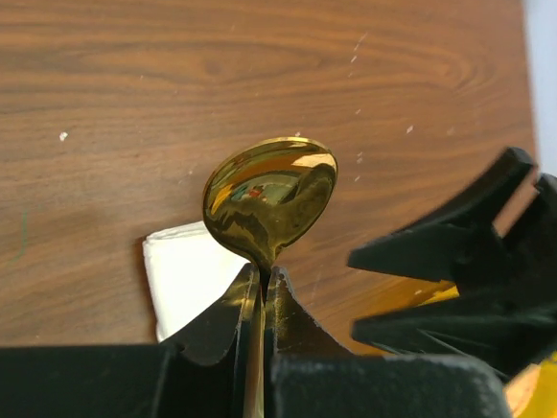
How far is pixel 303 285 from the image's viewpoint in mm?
351

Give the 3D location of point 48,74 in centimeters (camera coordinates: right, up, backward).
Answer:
(-14.8, 8.6, -24.1)

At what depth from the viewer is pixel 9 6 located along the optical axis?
0.231m

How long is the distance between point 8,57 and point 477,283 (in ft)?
1.057

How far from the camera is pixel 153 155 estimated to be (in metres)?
0.277

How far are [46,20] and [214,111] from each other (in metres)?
0.123

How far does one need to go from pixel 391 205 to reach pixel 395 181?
28 millimetres

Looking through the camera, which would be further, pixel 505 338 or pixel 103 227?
pixel 103 227

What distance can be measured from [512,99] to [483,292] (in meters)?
0.547

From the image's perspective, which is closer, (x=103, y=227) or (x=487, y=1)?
(x=103, y=227)

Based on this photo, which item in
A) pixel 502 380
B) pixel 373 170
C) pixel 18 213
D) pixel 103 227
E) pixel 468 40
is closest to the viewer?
pixel 502 380

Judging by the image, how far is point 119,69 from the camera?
26.5 centimetres

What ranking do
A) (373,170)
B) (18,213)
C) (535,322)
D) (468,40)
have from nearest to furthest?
(535,322) < (18,213) < (373,170) < (468,40)

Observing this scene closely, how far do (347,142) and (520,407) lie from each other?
0.445 m

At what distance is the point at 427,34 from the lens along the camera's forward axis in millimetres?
466

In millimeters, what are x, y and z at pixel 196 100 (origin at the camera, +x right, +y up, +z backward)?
(-65, 85, -295)

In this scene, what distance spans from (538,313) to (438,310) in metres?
0.043

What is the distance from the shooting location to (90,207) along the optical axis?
25.3 cm

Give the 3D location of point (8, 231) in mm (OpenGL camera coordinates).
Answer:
(-164, -14, -228)

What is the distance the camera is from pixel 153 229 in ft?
0.905

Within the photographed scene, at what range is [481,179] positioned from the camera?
0.223m

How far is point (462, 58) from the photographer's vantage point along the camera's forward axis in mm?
512
